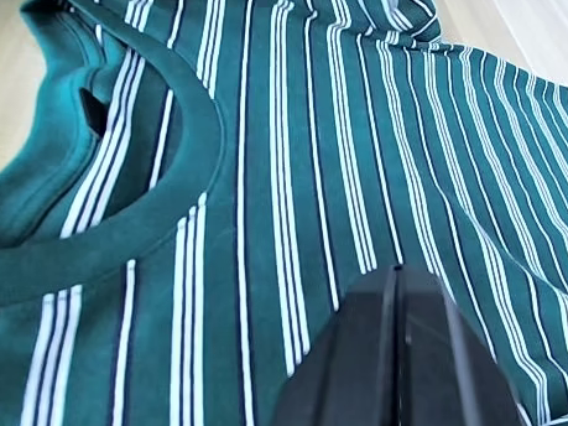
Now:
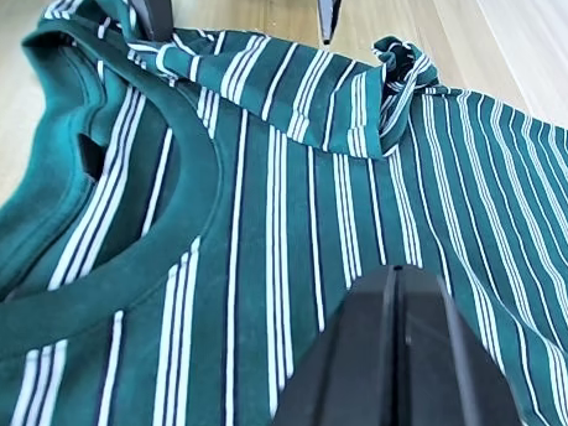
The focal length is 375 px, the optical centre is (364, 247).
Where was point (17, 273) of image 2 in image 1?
[29, 224]
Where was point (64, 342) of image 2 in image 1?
[79, 287]
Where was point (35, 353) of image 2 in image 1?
[51, 297]
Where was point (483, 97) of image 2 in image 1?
[485, 55]
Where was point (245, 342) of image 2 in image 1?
[257, 290]
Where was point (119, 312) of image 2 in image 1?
[131, 261]
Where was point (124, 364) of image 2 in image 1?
[139, 309]
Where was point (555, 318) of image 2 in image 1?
[565, 270]
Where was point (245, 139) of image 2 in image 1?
[246, 98]
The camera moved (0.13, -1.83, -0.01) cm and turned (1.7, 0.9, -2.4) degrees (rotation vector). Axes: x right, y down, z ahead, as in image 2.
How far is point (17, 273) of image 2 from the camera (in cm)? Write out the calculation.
Match in image 1: (29, 224)
Lens distortion: small
Without the rotation = (29, 224) rotated by (-1.7, -0.9, 2.4) degrees = (20, 221)
Parallax in y = 221 - 273 = -52 px
Pixels from centre = 221 - 247 = -26 px
Depth = (focal length * move down - pixels from centre * move ahead) / parallax = (375 * (-1.83) - (-26) * (-0.01)) / (-52) = (-686.25 - 0.26) / (-52) = -686.51 / (-52) = 13.2 cm
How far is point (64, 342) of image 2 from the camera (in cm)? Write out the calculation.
Match in image 1: (79, 287)
Lens distortion: small
Without the rotation = (79, 287) rotated by (-1.7, -0.9, 2.4) degrees = (67, 287)
Parallax in y = 287 - 342 = -55 px
Pixels from centre = 287 - 247 = 40 px
Depth = (focal length * move down - pixels from centre * move ahead) / parallax = (375 * (-1.83) - 40 * (-0.01)) / (-55) = (-686.25 - (-0.4)) / (-55) = -685.85 / (-55) = 12.5 cm
